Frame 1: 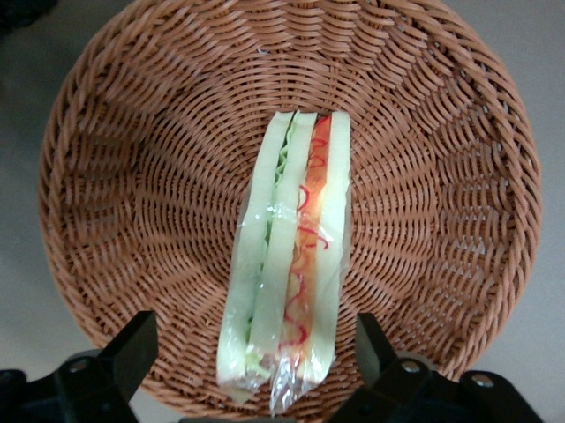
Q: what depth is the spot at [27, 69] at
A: ~0.242 m.
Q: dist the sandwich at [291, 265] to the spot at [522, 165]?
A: ~0.140 m.
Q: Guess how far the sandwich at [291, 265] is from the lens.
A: ~0.152 m.
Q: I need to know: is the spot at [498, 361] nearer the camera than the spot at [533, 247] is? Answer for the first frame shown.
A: No.
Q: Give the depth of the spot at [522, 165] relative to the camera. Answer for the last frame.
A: ~0.186 m.
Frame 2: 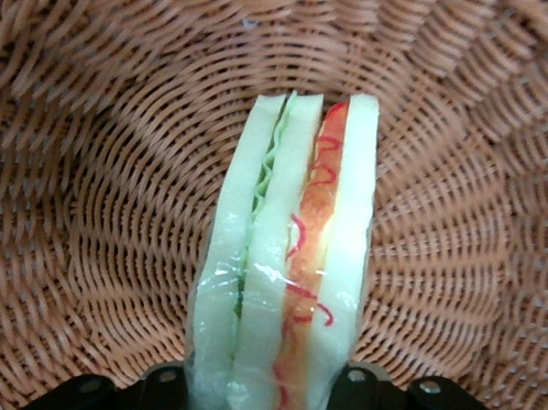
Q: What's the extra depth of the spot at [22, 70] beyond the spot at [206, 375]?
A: ~0.056 m.
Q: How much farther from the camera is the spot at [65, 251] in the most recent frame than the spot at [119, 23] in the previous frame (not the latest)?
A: 0.044 m.
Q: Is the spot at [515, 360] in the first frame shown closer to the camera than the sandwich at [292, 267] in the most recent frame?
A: No.
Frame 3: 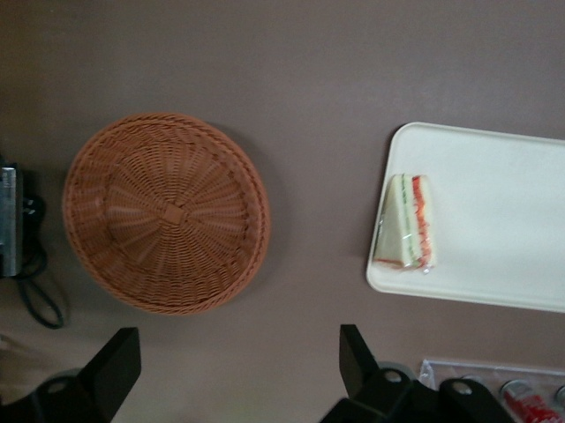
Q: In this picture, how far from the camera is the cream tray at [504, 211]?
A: ~0.524 m.
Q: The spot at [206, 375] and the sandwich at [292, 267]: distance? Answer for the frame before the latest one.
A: ~0.038 m.
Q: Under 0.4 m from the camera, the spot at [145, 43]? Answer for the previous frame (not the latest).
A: Yes.
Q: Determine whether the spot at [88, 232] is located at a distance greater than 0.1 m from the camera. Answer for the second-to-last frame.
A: Yes.
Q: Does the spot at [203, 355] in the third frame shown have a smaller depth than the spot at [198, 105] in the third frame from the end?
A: No.
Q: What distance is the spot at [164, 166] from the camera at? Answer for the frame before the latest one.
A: ~0.204 m.
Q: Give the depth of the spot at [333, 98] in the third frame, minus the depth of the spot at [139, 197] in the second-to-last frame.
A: 0.282 m.
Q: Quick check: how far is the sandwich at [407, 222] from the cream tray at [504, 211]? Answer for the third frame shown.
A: ~0.162 m.
